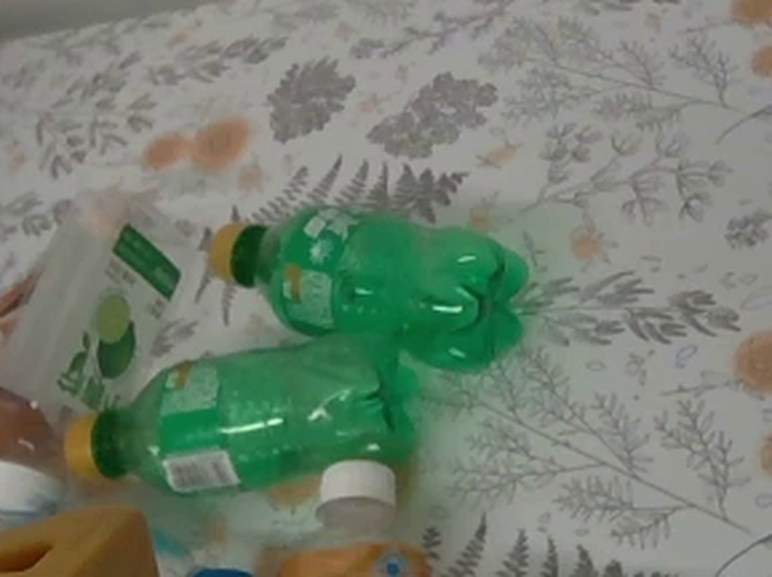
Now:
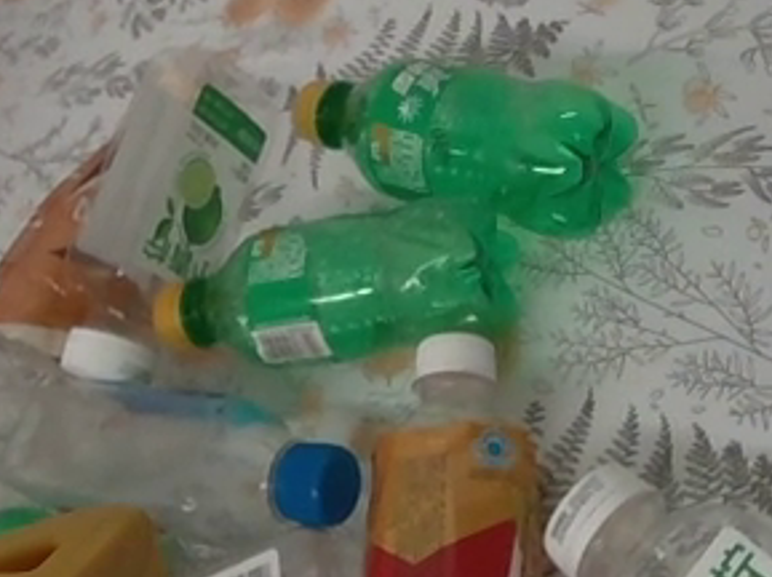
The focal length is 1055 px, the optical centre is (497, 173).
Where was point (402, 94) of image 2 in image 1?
[313, 238]
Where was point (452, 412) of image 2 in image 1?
[354, 535]
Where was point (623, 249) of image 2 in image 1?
[515, 383]
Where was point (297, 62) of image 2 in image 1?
[213, 205]
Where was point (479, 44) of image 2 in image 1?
[385, 192]
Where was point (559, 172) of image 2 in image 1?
[457, 311]
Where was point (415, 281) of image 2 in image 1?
[321, 412]
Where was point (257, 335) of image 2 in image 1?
[168, 464]
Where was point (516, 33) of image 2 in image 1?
[420, 183]
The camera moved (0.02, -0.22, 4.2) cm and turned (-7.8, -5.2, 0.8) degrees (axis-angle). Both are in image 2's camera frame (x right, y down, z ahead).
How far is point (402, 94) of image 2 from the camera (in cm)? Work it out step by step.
Match in image 1: (313, 238)
Lens distortion: small
Without the rotation = (313, 238) rotated by (7.8, 5.2, -0.8) degrees = (410, 96)
Parallax in x = 410 - 402 = 8 px, too small to triangulate
Estimated depth ~ 43.1 cm
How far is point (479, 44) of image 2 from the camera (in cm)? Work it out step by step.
Match in image 1: (385, 192)
Lens distortion: small
Without the rotation = (385, 192) rotated by (7.8, 5.2, -0.8) degrees = (480, 49)
Parallax in y = 49 - 44 = 5 px, too small to triangulate
Estimated depth ~ 51.3 cm
